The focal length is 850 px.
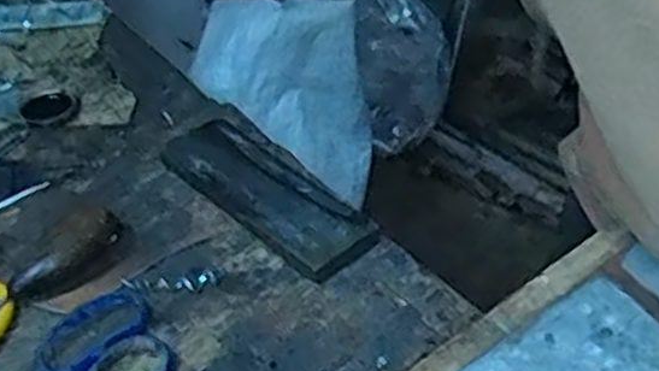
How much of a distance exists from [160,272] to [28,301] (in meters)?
0.077

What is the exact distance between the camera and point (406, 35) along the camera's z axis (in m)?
1.654

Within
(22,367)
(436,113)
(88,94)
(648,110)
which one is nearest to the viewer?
(648,110)

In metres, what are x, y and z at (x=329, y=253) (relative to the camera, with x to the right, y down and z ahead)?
(0.000, 0.039, 0.485)

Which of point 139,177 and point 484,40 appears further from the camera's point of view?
point 484,40

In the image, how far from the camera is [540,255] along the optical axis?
5.355 ft

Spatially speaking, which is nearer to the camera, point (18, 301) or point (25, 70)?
point (18, 301)

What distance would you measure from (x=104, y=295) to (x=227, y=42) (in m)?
0.620

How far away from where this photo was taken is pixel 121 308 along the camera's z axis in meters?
0.472

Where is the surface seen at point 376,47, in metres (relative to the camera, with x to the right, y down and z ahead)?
(0.086, -0.255, 1.611)

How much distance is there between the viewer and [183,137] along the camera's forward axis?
57.9cm

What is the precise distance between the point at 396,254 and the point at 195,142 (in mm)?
160

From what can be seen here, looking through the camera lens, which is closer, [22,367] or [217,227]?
[22,367]

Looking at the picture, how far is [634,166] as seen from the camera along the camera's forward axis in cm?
34.4

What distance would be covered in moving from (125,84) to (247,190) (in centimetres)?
18.5

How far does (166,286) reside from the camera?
485mm

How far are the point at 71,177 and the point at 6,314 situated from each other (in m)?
0.128

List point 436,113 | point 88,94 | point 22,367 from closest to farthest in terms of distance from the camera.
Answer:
point 22,367 → point 88,94 → point 436,113

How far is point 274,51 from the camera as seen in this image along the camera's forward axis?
3.440 ft

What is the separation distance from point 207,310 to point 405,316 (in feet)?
0.363

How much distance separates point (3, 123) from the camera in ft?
2.043

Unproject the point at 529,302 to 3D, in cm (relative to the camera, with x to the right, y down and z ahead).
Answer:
(10.1, 6.0, 43.3)

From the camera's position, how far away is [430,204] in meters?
1.750
